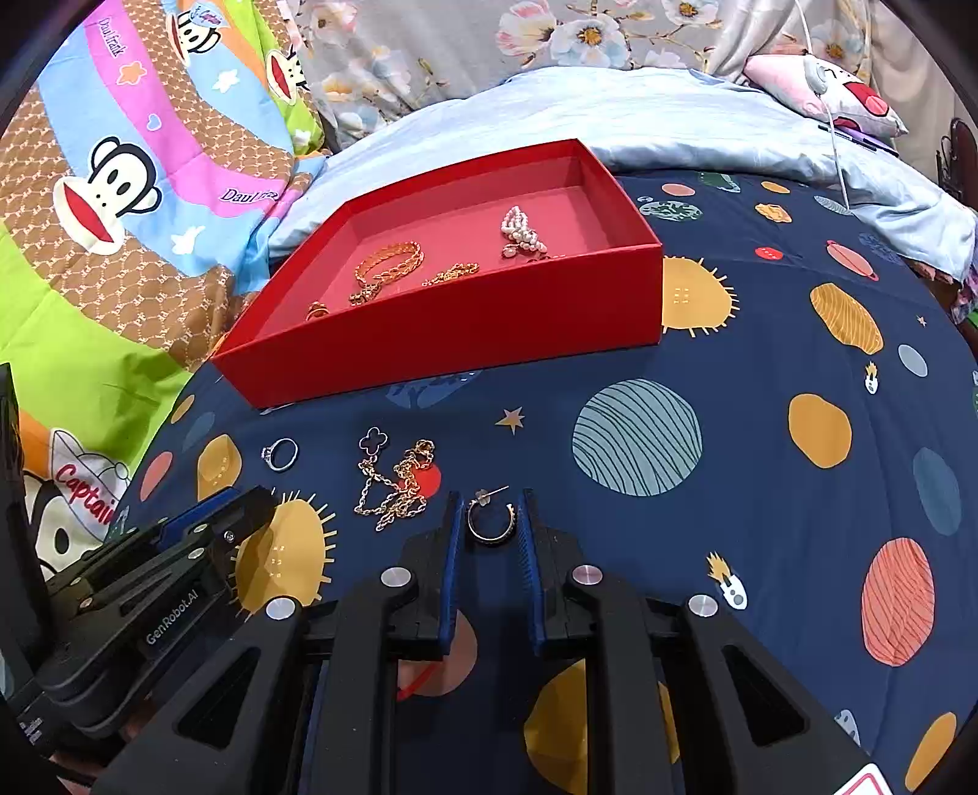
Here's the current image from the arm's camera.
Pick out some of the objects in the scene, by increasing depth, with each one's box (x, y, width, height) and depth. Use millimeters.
- gold chain: [354, 439, 81, 92]; 145 mm
- red box: [213, 140, 449, 268]; 147 mm
- gold chain: [421, 263, 58, 23]; 244 mm
- gold bracelet: [349, 242, 75, 64]; 258 mm

